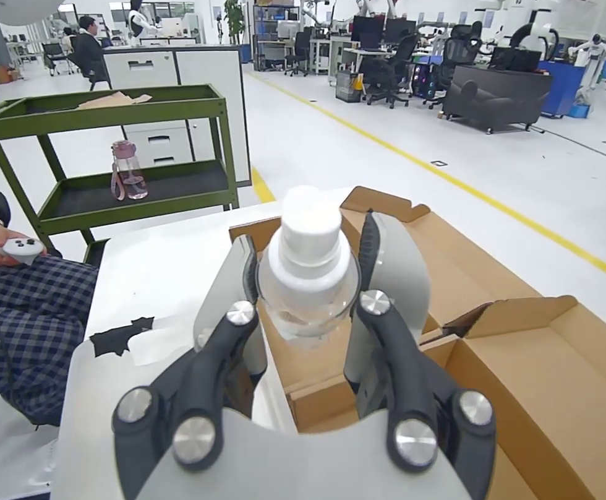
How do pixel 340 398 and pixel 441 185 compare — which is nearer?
pixel 340 398

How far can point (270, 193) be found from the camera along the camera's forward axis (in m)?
2.044

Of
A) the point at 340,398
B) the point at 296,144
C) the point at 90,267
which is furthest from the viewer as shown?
the point at 296,144

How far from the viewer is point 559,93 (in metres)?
3.675

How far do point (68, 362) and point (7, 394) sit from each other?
125 millimetres

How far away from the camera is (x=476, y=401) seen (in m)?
0.068

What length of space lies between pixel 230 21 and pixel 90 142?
461.5cm

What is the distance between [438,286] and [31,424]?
0.922 meters

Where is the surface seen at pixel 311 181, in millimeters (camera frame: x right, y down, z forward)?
(49, -518, 2224)

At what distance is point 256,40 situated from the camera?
581.6cm

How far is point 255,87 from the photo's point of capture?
5.276 meters

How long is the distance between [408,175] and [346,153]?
0.660 metres

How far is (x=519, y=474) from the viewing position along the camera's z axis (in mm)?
284

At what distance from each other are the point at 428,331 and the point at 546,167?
10.233ft

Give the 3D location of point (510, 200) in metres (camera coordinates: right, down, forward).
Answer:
(1.463, -0.345, 1.974)

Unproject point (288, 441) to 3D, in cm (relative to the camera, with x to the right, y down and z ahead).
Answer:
(-0.3, 3.9, 6.0)

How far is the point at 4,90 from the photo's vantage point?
4.375 meters

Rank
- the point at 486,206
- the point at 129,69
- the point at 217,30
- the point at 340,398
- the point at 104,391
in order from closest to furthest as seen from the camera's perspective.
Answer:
the point at 340,398, the point at 104,391, the point at 129,69, the point at 486,206, the point at 217,30

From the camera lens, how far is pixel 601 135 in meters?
3.502

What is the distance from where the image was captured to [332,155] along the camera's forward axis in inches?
105.27

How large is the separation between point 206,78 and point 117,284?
172.9cm

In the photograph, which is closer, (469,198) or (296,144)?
(469,198)
